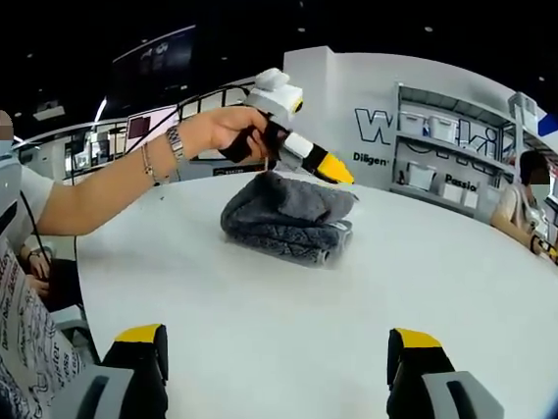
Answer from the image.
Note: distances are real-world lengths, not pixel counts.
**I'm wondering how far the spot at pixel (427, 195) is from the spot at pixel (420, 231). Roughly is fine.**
The segment joining the spot at pixel (420, 231) and the spot at pixel (427, 195) has a length of 68 in.

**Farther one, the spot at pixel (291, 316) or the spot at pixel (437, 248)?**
Comparing the spot at pixel (437, 248) and the spot at pixel (291, 316), the more distant object is the spot at pixel (437, 248).

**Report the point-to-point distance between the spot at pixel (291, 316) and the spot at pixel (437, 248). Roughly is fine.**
Straight-line distance, the spot at pixel (291, 316) to the spot at pixel (437, 248): 15 in.

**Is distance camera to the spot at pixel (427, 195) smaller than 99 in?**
yes

